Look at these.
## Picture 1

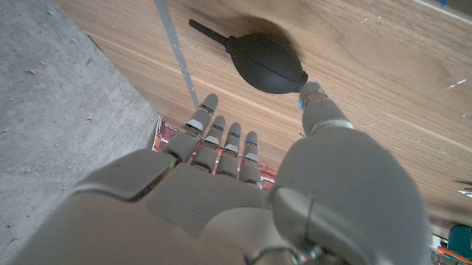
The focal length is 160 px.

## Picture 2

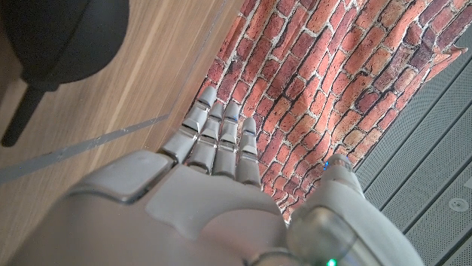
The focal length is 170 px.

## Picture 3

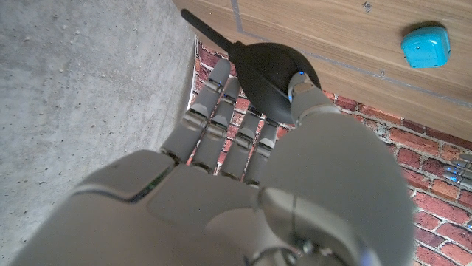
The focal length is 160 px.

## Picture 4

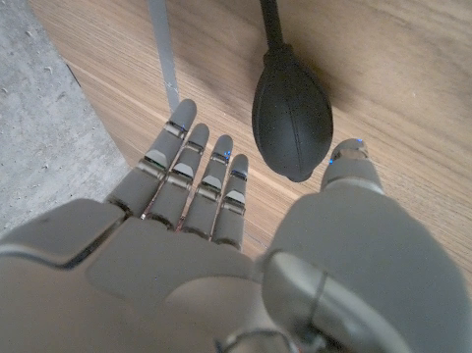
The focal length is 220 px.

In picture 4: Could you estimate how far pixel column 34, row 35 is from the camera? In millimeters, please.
approx. 266 mm
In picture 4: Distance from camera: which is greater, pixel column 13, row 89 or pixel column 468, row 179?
pixel column 13, row 89
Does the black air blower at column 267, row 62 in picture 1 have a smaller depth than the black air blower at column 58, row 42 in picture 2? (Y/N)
N
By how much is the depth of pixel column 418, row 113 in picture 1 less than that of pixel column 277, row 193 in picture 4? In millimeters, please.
102 mm
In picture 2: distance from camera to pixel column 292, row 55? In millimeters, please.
approx. 704 mm
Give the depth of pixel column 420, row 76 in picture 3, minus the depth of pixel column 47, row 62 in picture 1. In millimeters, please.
114 mm
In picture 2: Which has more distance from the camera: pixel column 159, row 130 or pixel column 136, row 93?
pixel column 159, row 130
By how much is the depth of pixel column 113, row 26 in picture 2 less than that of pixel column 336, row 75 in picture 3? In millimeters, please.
451 mm
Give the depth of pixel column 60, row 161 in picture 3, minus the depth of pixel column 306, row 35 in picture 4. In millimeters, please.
224 mm
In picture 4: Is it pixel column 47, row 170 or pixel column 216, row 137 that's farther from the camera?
pixel column 47, row 170
